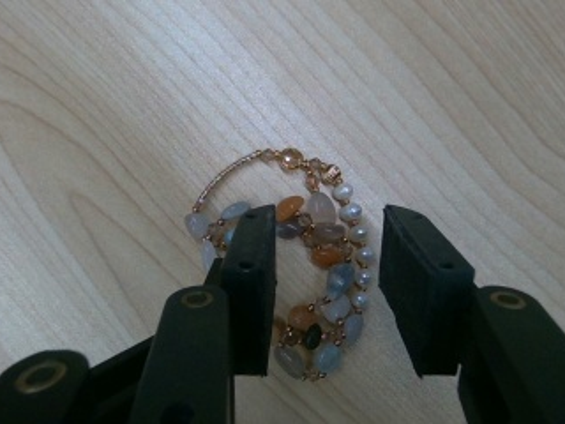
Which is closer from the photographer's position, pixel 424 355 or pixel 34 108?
pixel 424 355

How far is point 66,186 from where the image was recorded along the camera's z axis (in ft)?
0.41

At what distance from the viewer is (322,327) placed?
11.9cm

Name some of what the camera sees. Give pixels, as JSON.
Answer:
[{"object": "flat-lying bracelet", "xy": [304, 265]}]

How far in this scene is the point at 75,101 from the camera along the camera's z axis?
12.5cm

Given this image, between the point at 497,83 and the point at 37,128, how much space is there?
5.90 inches

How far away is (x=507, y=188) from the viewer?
123 mm

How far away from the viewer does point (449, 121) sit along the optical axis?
4.87 inches

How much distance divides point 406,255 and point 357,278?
0.04 meters

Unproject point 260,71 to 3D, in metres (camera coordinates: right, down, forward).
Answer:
(-0.007, -0.046, 0.125)

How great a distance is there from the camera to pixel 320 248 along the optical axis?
4.74 inches

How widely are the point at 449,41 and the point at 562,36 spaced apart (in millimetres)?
39

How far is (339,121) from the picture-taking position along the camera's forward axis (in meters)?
0.12

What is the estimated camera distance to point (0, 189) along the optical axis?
12.3 cm

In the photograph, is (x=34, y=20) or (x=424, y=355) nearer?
(x=424, y=355)

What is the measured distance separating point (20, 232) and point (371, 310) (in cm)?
11.3

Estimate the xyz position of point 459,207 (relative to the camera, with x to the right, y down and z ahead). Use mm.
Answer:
(58, -1, 122)
